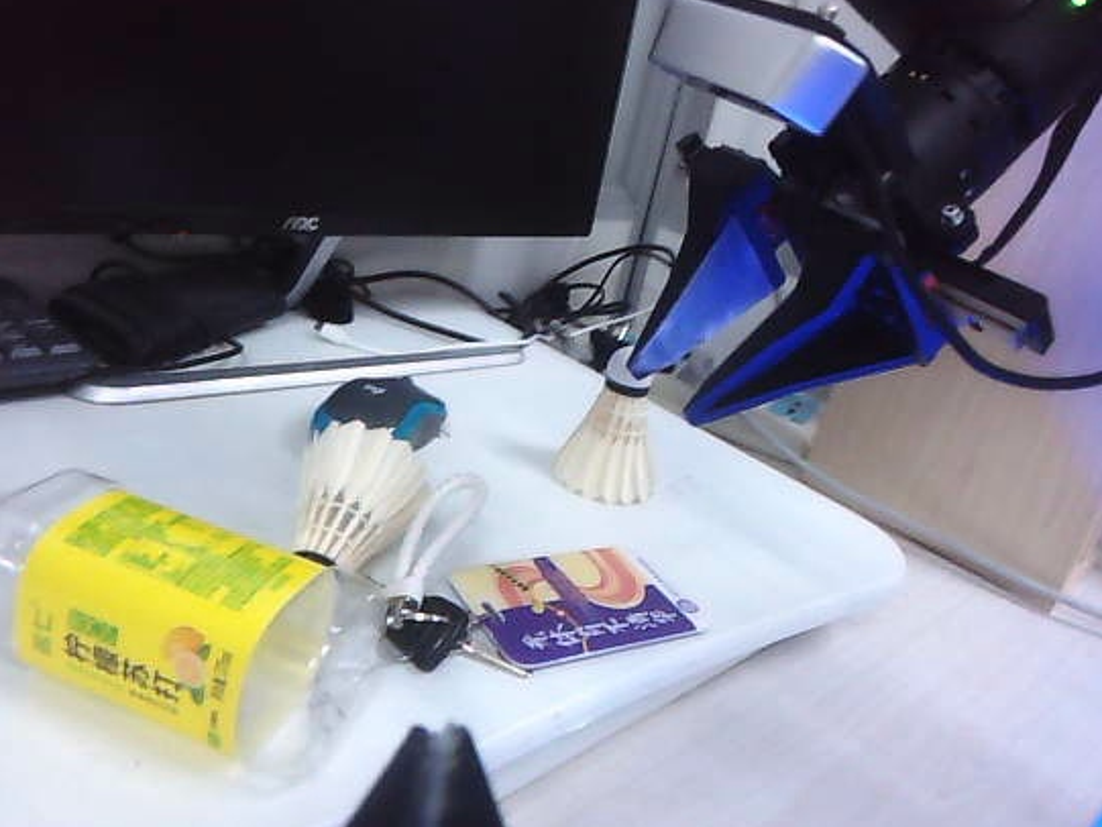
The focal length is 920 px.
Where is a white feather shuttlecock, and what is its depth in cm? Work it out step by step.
Position in the image: (361, 473)
Endpoints: (301, 473), (413, 517)
Span in the image = √((413 − 301)² + (517 − 473)²) = 120 px
Physical span ≈ 5.2 cm
Distance from the camera = focal length × physical span ÷ span in the image = 920 × 5.2 ÷ 120 = 39.9 cm
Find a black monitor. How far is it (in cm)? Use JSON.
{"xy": [335, 64], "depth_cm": 56.4}
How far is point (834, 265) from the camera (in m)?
0.306
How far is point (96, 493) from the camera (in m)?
0.320
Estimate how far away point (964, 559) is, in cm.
66.3
